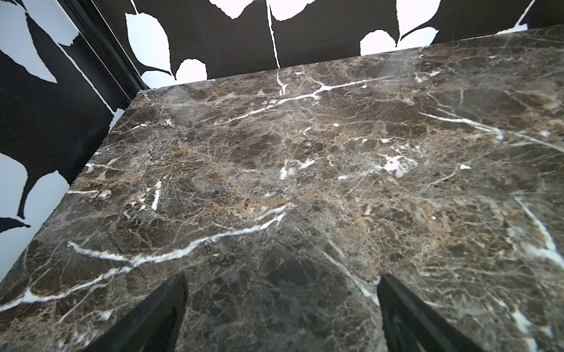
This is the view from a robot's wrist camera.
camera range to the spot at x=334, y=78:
32.3 centimetres
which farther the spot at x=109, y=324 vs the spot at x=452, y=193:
the spot at x=452, y=193
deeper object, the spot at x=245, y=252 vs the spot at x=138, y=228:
the spot at x=138, y=228
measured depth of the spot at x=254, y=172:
22.6 centimetres
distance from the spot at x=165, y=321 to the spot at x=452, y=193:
22.8 centimetres
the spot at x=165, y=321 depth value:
7.5 centimetres
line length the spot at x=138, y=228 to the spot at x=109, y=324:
7.6 centimetres
